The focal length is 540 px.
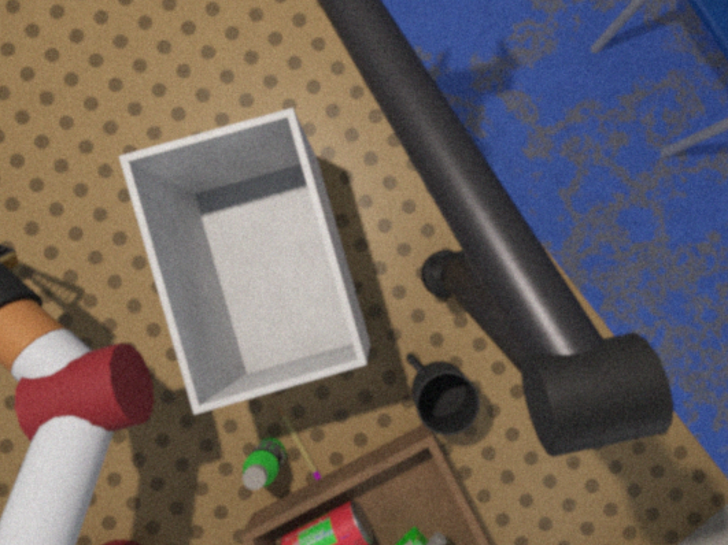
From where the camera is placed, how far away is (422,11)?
5.361 feet

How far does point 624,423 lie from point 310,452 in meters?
0.640

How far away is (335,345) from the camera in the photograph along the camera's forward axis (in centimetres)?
82.5

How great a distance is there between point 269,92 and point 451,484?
0.638 m

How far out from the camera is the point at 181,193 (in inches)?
30.46

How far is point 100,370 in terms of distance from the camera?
55.8 centimetres

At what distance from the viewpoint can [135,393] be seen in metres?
0.592

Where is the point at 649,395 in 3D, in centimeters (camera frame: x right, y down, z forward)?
(13.8, 5.9, 25.3)

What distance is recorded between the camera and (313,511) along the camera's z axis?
0.820 m

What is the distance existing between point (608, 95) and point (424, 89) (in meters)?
1.501

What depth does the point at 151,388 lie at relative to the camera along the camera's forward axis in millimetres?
633

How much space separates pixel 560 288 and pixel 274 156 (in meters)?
0.550

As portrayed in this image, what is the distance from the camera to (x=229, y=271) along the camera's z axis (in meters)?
0.832

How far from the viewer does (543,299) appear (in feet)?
0.930

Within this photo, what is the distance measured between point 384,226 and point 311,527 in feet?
1.491

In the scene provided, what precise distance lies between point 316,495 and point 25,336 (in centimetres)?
41.4

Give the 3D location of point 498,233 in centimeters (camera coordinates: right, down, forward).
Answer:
(7.6, -2.2, 30.3)

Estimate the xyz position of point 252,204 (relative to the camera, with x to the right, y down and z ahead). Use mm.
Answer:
(-168, -103, 834)
